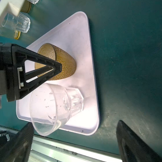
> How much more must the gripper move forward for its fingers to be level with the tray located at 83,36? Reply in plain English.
Only counting the approach direction, the tray located at 83,36 is forward of the fingertip plane by 19.1 centimeters.
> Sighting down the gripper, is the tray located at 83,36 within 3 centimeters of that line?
No.
